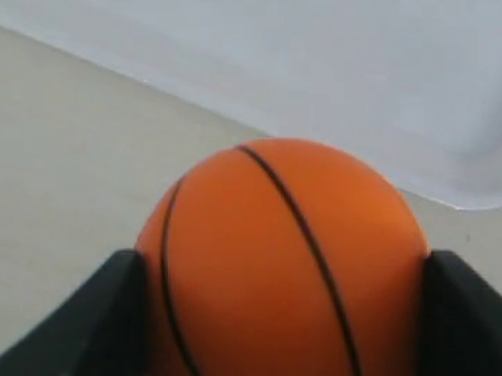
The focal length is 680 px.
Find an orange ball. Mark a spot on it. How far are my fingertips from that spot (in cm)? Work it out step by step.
Where the fingertips would meet: at (283, 302), depth ≈ 12.0 cm
Orange ball: at (283, 251), depth ≈ 10.5 cm
Forward = object depth - fingertip depth = 10.5 - 12.0 = -1.5 cm
Right of the fingertips ≈ 0.0 cm
Down from the fingertips ≈ -1.2 cm
Straight-line distance = √(forward² + right² + down²) = √((-1.5)² + 0.0² + (-1.2)²) = 1.9 cm
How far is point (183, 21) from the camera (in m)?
0.270
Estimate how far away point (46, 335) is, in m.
0.087
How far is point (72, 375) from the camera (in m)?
0.079
